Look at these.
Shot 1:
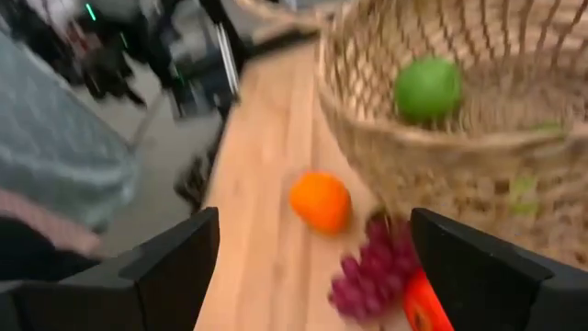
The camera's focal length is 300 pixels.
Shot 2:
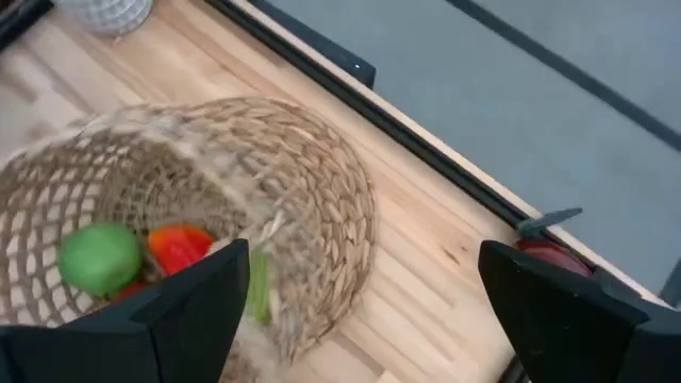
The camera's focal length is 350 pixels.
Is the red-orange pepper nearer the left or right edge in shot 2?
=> left
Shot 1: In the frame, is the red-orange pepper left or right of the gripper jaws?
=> right
